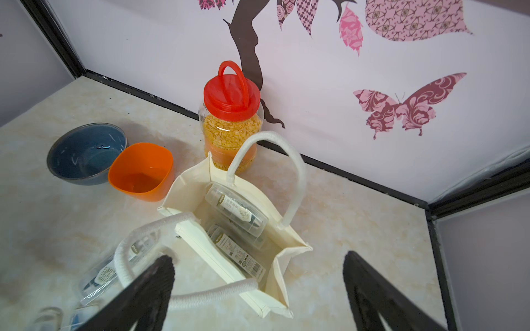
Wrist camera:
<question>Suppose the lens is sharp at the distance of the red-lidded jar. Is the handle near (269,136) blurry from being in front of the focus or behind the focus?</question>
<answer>In front of the focus.</answer>
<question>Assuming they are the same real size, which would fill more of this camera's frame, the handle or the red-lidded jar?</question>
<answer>The handle.</answer>
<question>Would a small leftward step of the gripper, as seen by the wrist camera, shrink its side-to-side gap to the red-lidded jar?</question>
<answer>Yes.</answer>
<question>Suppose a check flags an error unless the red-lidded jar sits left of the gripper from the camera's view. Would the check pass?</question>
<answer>Yes.</answer>
